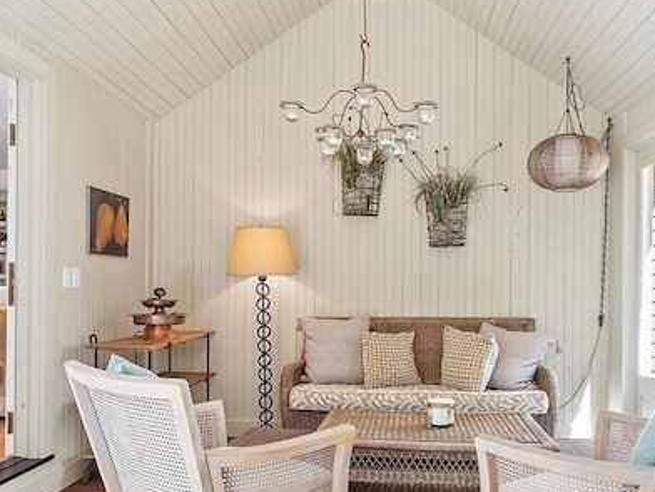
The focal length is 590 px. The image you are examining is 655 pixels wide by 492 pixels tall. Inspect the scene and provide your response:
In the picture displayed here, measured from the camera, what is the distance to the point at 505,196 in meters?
4.35

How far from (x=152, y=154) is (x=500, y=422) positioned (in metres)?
3.33

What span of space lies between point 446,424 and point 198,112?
3187mm

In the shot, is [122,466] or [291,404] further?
[291,404]

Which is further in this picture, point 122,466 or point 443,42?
point 443,42

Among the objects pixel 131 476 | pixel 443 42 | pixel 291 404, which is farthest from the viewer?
pixel 443 42

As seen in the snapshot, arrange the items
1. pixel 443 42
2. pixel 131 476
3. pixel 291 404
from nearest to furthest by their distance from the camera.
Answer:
pixel 131 476
pixel 291 404
pixel 443 42

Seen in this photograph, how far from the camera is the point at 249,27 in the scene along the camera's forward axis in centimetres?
428

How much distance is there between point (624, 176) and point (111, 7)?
339 centimetres

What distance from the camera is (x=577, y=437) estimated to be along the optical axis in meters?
4.14

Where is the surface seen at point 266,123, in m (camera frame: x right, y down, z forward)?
(-0.46, -0.94, 4.64)

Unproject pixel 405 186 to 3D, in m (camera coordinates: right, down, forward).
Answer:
(0.60, -0.45, 4.44)

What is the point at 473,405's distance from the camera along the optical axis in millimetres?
3478

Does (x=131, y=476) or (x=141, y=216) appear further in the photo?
(x=141, y=216)

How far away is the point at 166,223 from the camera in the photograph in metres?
4.72

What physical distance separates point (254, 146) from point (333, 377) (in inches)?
75.0

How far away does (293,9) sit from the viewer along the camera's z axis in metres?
4.39

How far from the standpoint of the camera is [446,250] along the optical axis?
4.38m

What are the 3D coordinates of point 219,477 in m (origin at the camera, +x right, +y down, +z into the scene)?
(-0.31, 0.67, 1.69)

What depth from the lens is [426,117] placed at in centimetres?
257

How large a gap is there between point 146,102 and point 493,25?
8.38 feet

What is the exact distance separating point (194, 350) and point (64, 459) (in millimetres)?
1354

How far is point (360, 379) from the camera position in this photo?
3926mm
